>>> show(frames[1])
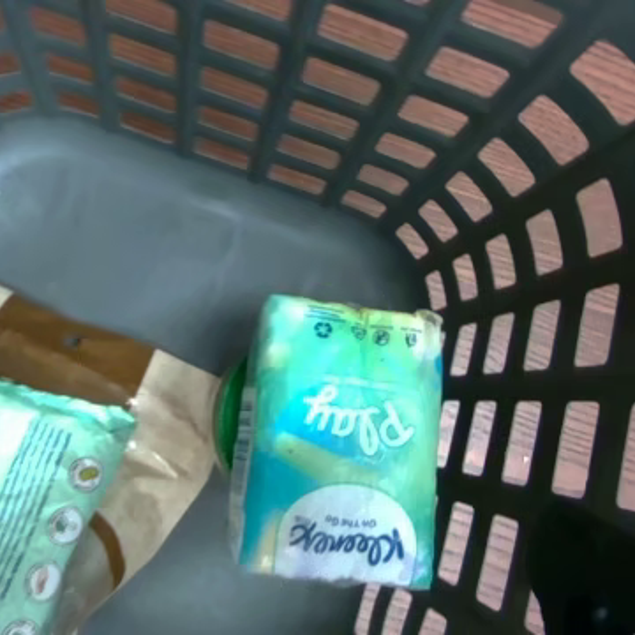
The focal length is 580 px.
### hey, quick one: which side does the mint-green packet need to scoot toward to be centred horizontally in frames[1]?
Right

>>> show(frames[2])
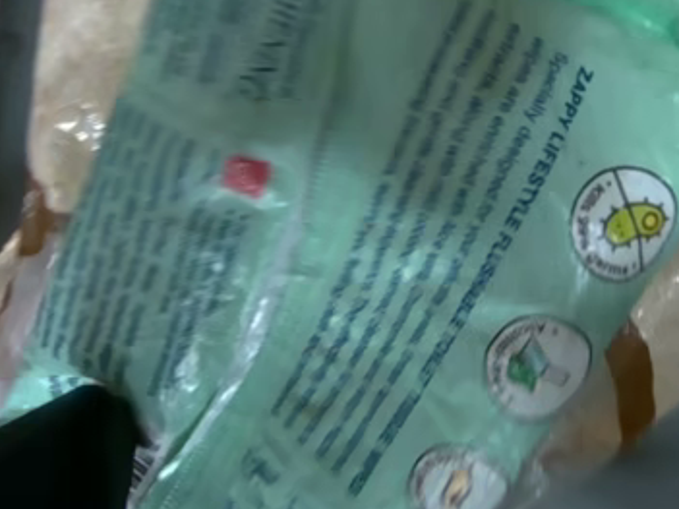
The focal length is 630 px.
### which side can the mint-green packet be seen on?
Right

